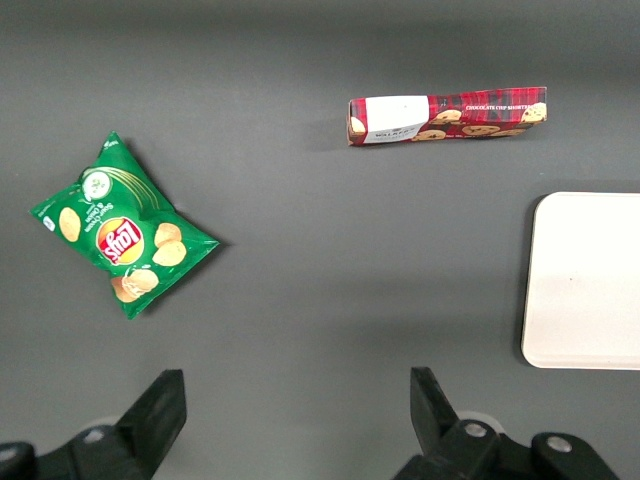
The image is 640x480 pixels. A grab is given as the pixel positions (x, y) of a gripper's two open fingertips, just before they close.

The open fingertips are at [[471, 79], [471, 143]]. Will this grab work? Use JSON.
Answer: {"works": true}

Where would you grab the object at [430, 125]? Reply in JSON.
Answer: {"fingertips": [[437, 141], [441, 85]]}

